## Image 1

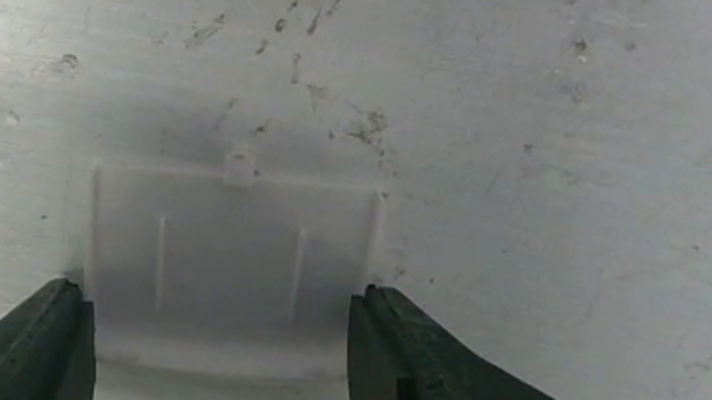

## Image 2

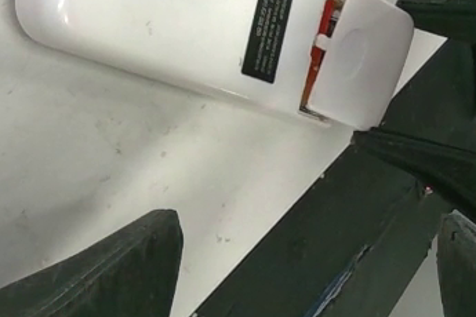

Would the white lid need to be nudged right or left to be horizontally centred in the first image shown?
Right

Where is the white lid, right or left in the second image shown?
Right

